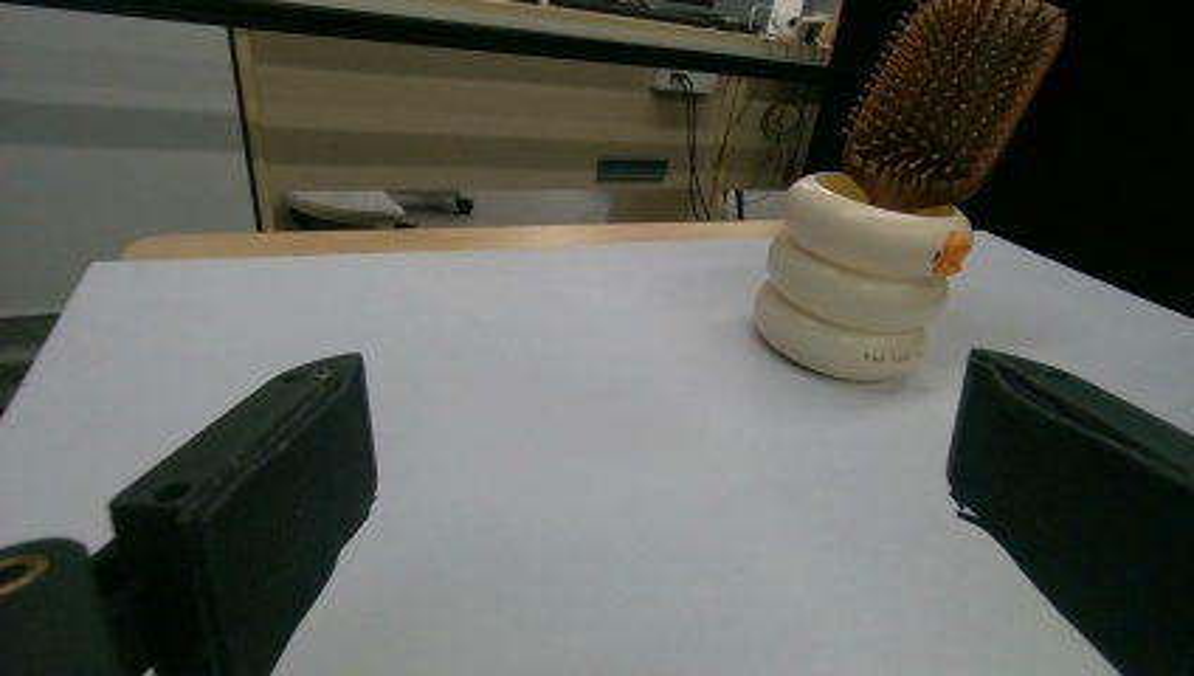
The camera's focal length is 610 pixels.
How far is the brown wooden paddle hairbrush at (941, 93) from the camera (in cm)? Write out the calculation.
True size ~ 8.0 cm
Edges: (881, 61), (1013, 131)
Size in pixels = sqrt((1013 - 881)**2 + (131 - 61)**2) = 149 px
Depth = focal length * true size / size in pixels = 610 * 8.0 / 149 = 32.8 cm
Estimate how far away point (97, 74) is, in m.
1.045
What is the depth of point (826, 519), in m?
0.249
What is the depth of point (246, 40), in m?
1.143
